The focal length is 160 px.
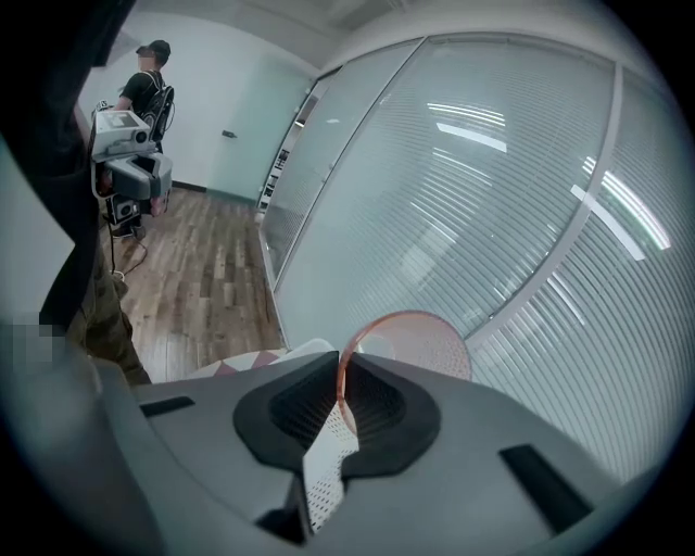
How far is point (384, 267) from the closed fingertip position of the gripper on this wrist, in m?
0.579

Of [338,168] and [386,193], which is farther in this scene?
[338,168]

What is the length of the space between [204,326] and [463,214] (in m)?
1.527

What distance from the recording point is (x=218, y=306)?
1.066 meters

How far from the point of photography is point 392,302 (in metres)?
0.618

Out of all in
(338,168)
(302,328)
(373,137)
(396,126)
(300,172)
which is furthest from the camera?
(300,172)

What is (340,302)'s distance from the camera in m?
0.828

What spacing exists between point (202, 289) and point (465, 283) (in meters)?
1.660

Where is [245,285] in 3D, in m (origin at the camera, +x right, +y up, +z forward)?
(-0.924, -0.099, 1.377)

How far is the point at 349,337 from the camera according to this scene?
0.762m

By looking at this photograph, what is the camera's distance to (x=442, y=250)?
49.3 centimetres

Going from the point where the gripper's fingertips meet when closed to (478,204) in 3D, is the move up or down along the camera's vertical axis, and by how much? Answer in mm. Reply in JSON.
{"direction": "up", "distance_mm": 272}

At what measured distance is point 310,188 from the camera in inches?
44.77

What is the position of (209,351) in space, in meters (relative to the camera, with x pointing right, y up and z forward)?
(-0.865, -0.487, 0.800)

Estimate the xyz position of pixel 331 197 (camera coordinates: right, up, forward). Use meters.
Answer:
(-0.087, 0.475, 0.948)

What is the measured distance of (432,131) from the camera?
502 millimetres

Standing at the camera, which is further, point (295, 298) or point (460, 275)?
point (295, 298)

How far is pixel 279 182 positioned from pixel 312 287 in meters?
1.452

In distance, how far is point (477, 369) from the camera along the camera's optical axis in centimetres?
36.6

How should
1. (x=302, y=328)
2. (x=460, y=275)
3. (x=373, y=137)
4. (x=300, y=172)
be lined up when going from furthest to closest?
(x=300, y=172)
(x=302, y=328)
(x=373, y=137)
(x=460, y=275)

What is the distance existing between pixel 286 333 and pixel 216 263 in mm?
980

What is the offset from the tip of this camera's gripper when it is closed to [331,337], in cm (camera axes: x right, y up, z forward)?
(-7.0, -28.8, 74.6)

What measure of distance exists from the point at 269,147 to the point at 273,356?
116.75 inches

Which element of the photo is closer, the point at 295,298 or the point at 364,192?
the point at 364,192

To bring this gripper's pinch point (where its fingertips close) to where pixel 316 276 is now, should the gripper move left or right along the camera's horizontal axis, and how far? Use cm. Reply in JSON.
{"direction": "left", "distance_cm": 17.4}

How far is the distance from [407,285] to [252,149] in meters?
2.939

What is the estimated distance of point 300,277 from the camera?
1144 millimetres
